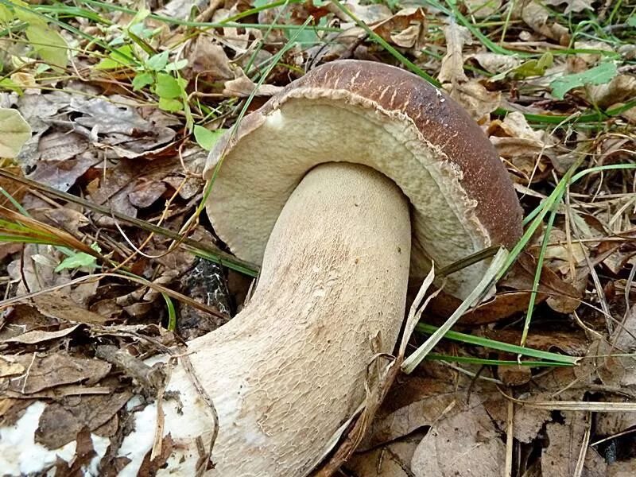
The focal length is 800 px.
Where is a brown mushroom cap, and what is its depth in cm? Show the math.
Location: (381, 144)
Opposite edges: (219, 141), (512, 187)
Size in pixels = sqrt((512 - 219)^2 + (187 - 141)^2) = 297 px
True size ≈ 10.5 cm
Depth = focal length * true size / size in pixels = 800 * 10.5 / 297 = 28.3 cm
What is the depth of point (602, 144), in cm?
38.6
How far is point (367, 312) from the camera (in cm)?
27.7
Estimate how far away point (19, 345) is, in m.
0.259
